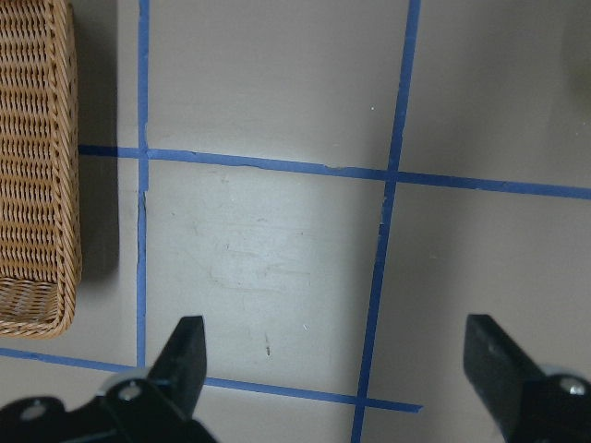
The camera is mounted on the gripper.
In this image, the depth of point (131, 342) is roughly 46.3 cm.
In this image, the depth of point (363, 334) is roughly 43.7 cm.
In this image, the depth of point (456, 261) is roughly 41.2 cm.
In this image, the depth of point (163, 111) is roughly 40.7 cm.
